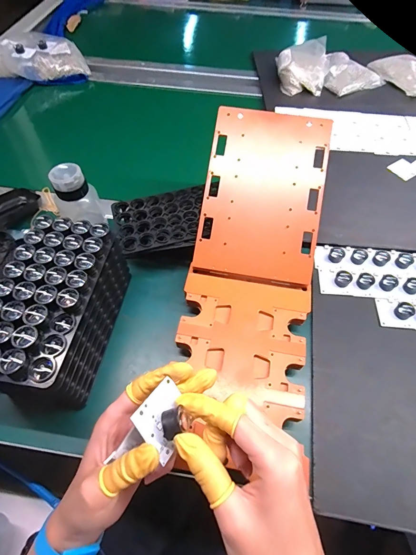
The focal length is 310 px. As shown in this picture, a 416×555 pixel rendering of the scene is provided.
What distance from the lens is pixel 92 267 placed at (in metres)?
0.34

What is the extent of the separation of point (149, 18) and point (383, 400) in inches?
52.73

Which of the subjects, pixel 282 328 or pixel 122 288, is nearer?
pixel 282 328

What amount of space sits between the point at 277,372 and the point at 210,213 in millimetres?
225

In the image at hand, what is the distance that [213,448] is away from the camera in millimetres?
227

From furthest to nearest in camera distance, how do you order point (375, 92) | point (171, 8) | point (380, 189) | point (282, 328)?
1. point (171, 8)
2. point (375, 92)
3. point (380, 189)
4. point (282, 328)

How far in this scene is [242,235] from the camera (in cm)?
42.2

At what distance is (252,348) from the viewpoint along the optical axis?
14.90 inches

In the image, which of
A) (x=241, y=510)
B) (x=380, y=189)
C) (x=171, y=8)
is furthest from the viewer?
(x=171, y=8)

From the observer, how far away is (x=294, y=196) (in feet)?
1.38

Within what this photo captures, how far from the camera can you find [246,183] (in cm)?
42.7

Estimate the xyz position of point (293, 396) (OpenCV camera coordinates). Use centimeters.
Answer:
(9.6, 13.4, 34.8)

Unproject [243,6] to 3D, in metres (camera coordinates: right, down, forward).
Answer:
(0.126, -0.946, 1.080)

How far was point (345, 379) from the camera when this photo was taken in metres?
0.39

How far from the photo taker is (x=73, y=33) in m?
0.95

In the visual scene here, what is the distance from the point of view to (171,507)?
50.8cm

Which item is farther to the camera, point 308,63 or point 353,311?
point 308,63

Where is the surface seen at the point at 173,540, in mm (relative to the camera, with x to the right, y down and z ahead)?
(-53, 408, 478)

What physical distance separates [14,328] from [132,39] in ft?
3.92

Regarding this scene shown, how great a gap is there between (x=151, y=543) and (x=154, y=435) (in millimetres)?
390

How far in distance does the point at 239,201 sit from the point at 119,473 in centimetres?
33.7

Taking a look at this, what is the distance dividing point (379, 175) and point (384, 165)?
31mm
